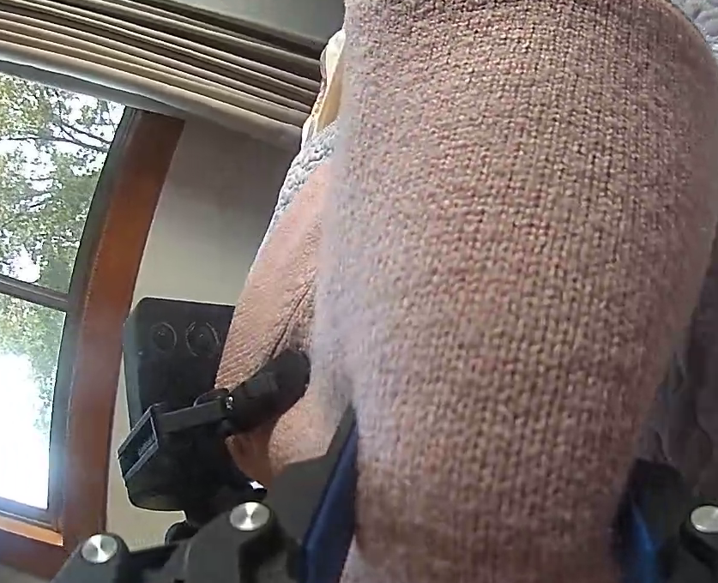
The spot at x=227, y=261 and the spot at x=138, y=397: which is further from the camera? The more distant is the spot at x=227, y=261.
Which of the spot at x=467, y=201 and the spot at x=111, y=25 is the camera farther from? That's the spot at x=111, y=25.
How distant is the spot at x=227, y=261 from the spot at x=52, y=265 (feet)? I get 2 ft.
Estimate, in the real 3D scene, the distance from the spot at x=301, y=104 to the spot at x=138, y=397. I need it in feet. The distance is about 4 ft.
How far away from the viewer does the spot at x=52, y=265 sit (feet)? Close to 5 ft.
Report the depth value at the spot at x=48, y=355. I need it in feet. Its depth is about 5 ft.
